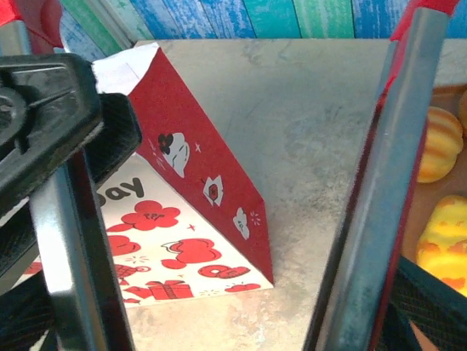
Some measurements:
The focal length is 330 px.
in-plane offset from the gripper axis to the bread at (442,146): 8.7 in right / 3.5 in down
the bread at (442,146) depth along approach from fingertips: 9.3 in
